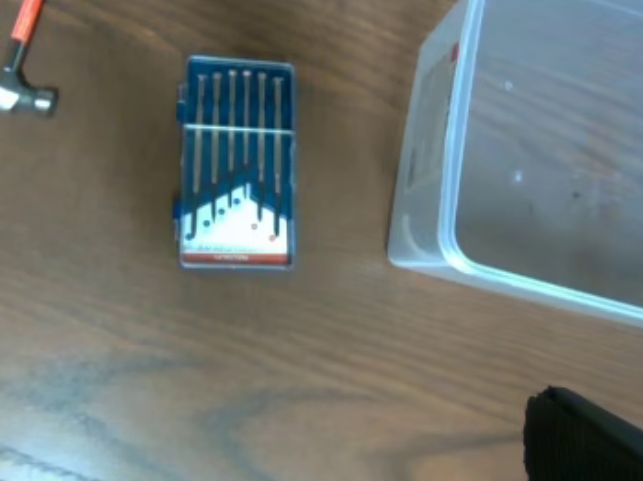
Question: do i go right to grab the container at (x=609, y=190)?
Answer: yes

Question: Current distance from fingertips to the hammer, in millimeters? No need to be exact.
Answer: The hammer is 308 mm away.

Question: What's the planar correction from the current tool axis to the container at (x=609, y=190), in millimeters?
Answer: Go 261 mm to the right and 102 mm down.

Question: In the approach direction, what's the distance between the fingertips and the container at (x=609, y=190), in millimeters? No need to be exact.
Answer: 310 mm or so.

